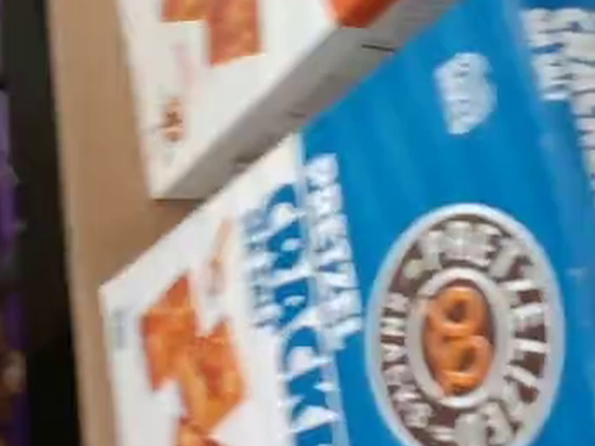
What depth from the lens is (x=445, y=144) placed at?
0.768 ft

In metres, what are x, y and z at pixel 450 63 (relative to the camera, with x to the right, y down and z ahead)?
(0.034, -0.035, 0.234)

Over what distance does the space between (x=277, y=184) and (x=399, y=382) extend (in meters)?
0.07

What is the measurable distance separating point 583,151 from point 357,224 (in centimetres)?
6.4

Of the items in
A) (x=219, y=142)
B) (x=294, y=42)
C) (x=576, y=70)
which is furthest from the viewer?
(x=219, y=142)

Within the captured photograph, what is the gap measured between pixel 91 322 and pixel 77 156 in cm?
6.7

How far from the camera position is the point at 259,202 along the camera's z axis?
0.965 ft

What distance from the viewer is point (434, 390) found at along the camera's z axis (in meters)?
0.23

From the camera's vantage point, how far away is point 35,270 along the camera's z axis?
421 mm

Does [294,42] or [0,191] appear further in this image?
[0,191]

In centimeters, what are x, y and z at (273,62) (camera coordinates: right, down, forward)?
(-0.7, -5.1, 33.4)

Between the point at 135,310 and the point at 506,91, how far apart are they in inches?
6.99

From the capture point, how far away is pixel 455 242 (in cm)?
22.9

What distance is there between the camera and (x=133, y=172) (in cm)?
41.2

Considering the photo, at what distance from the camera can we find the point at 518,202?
215 mm

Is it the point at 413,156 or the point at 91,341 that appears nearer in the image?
the point at 413,156

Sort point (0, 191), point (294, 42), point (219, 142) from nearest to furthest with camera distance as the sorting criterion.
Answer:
point (294, 42) → point (219, 142) → point (0, 191)

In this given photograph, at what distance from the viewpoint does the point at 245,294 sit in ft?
0.97

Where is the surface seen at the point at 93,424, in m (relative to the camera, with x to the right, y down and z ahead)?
(-0.071, 0.070, 0.367)

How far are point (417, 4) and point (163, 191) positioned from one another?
0.14 meters

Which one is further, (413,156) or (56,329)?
(56,329)

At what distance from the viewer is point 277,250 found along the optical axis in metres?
0.28

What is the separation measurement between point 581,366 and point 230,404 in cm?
12.8
